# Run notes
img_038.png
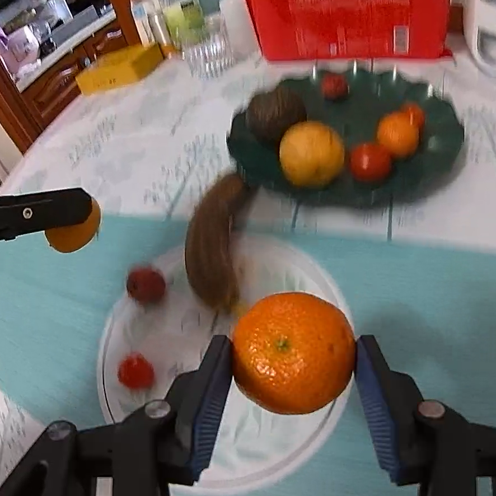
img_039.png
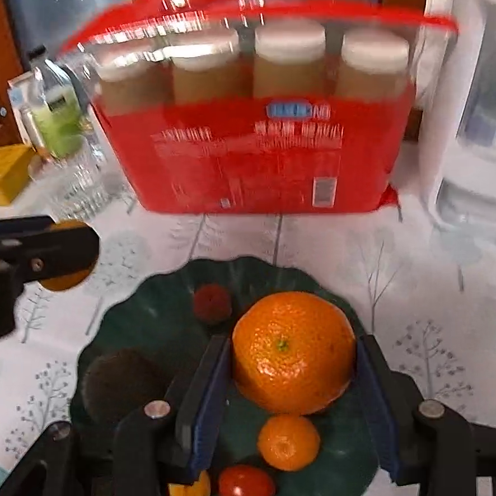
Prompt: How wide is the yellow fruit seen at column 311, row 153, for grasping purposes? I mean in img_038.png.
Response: 2 in.

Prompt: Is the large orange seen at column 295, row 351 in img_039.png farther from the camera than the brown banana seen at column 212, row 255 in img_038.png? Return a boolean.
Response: False

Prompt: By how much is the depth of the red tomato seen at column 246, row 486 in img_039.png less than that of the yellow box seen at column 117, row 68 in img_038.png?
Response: 14 in.

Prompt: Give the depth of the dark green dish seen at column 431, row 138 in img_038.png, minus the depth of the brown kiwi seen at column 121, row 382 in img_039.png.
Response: 4 in.

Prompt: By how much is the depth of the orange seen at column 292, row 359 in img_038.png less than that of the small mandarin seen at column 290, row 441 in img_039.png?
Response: 3 in.

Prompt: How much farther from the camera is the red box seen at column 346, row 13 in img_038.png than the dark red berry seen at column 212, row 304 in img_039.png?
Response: 5 in.

